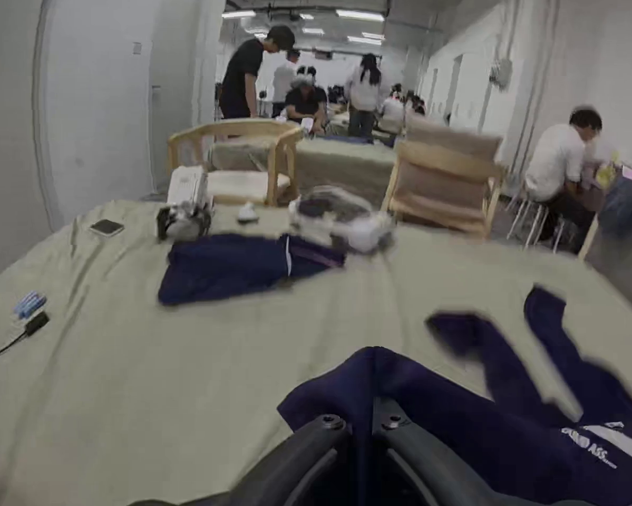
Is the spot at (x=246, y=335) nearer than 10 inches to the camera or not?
No

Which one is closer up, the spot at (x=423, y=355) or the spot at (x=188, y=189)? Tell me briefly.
It looks like the spot at (x=423, y=355) is nearer.

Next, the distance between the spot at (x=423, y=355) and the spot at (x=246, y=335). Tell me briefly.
My estimate is 11.4 inches.

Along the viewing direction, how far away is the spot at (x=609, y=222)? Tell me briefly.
Around 25.4 inches.

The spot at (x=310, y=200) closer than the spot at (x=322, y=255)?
No

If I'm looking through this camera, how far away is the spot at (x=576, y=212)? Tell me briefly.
About 59.2 inches from the camera.

